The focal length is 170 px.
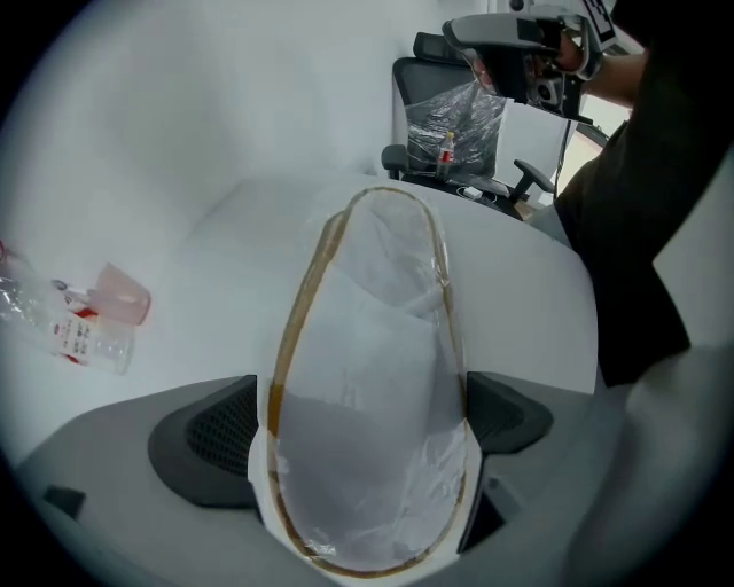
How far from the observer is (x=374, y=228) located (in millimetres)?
150

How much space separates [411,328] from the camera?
106mm

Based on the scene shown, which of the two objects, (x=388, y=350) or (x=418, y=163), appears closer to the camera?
(x=388, y=350)

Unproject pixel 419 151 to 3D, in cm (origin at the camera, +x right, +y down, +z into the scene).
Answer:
(22.8, -63.7, 63.7)

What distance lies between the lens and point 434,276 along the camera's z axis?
0.411ft

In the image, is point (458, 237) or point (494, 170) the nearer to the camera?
point (458, 237)

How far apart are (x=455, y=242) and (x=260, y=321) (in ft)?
0.652

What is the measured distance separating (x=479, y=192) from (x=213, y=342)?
929mm

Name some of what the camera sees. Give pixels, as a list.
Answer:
- slipper (373, 334)

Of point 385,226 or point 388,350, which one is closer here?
point 388,350

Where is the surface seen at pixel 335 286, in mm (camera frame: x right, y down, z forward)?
(-26, -5, 133)

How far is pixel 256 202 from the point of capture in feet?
0.758

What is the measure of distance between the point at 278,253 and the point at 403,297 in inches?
5.45

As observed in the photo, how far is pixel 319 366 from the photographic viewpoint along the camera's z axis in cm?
9.8

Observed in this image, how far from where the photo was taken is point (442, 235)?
15.6 cm

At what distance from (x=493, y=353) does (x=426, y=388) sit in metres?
0.067

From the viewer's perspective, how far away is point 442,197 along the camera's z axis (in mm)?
186

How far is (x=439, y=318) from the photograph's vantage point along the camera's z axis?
11.1 centimetres
